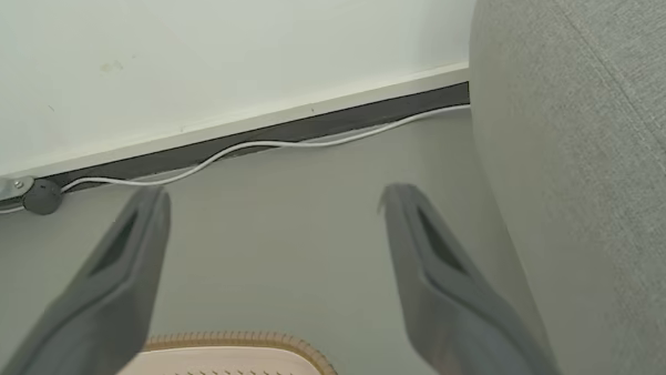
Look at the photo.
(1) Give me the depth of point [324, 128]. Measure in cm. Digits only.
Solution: 72.9
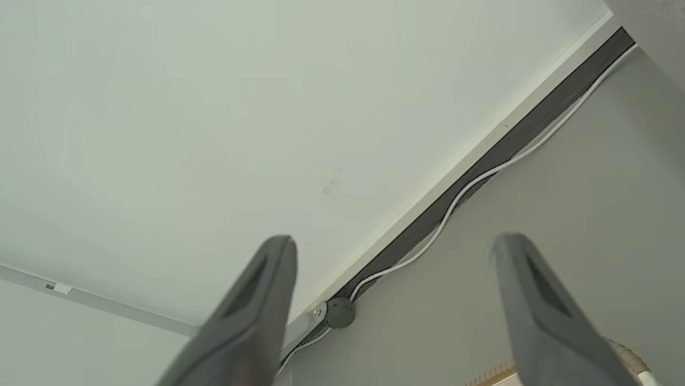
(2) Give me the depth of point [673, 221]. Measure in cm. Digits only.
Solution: 47.2
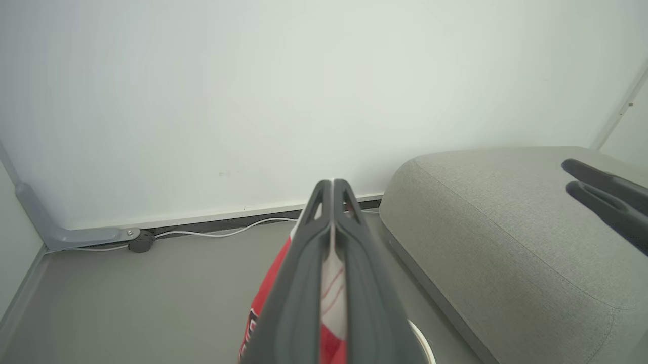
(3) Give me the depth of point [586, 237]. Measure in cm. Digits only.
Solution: 38.8
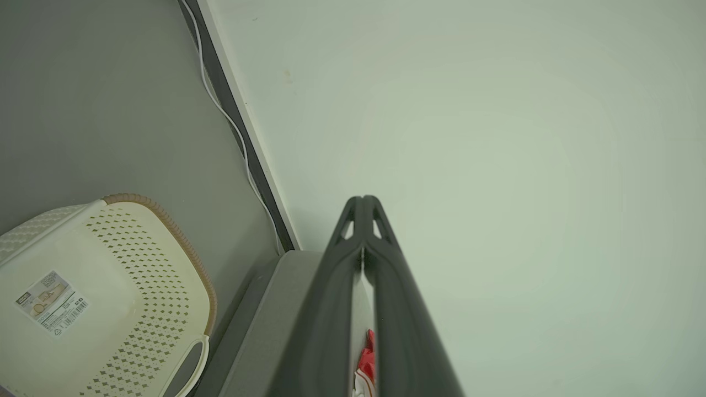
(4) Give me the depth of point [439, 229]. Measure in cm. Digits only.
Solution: 76.3
